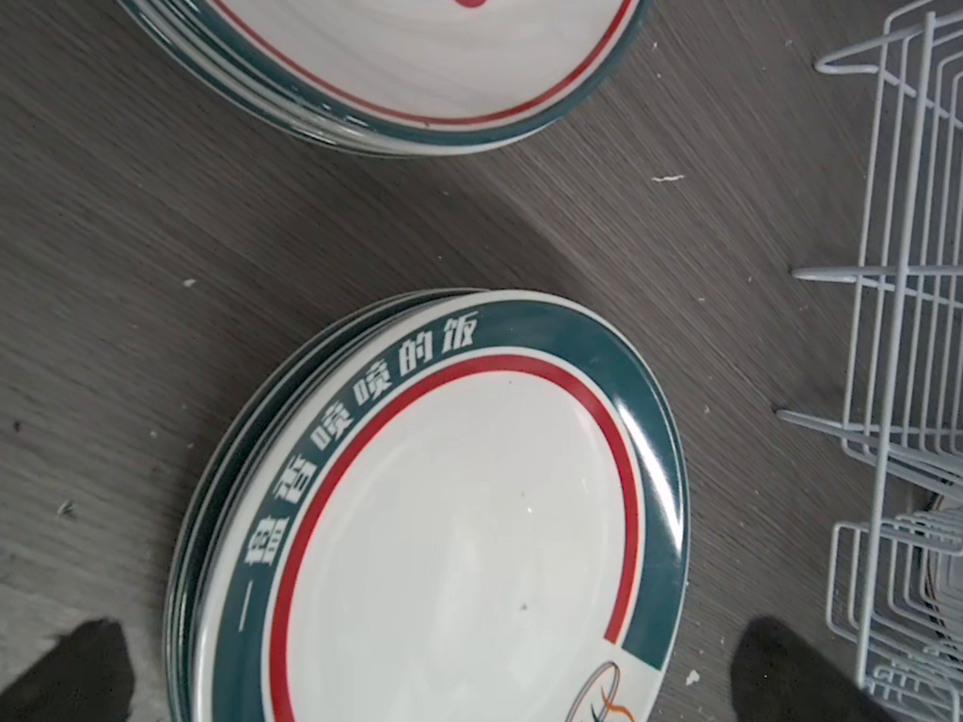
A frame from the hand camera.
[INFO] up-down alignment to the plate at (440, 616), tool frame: Down by 0.08 metres.
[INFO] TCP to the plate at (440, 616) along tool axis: 0.07 metres.
